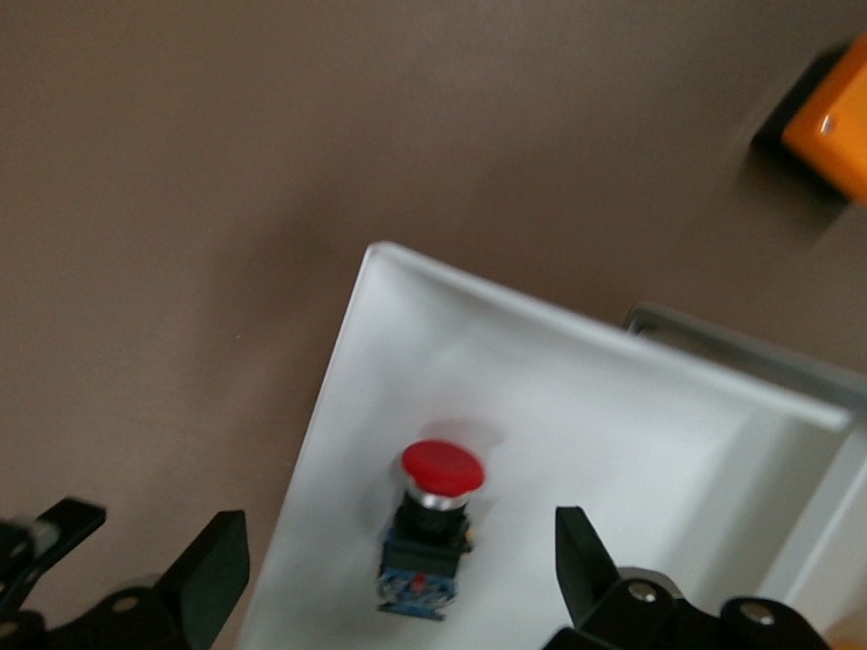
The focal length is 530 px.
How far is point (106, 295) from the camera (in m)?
0.388
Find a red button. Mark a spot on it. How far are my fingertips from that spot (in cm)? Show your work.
Where the fingertips would meet: pixel (402, 517), depth ~ 16.4 cm
Red button: pixel (440, 466), depth ~ 24.3 cm
Ahead = object depth - fingertip depth = 24.3 - 16.4 = 7.9 cm
Right of the fingertips ~ 1.3 cm
Down from the fingertips ~ 0.5 cm
Straight-line distance = sqrt(ahead**2 + right**2 + down**2) = sqrt(7.9**2 + 1.3**2 + 0.5**2) = 8.0 cm
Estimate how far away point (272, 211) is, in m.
0.375
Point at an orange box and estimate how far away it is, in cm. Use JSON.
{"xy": [827, 134], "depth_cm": 30.9}
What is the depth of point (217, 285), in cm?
38.7
